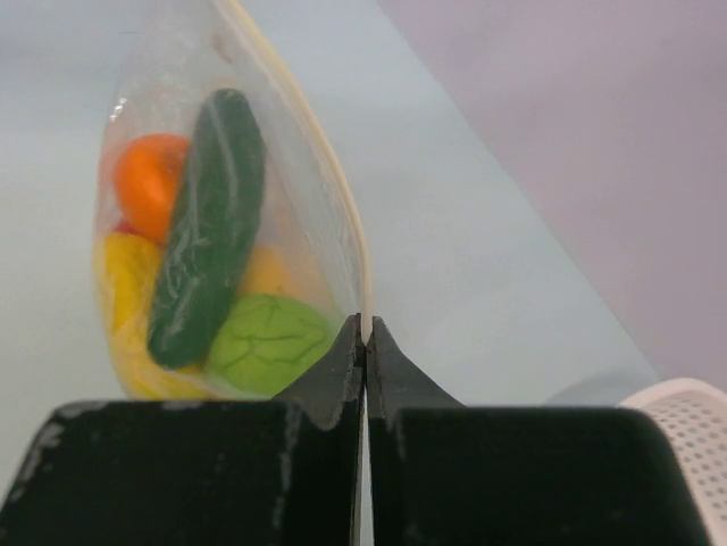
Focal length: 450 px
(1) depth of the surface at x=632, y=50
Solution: 442 mm.
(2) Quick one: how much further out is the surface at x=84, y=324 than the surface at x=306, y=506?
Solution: 287 mm.
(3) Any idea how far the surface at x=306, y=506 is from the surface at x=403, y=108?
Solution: 594 mm.
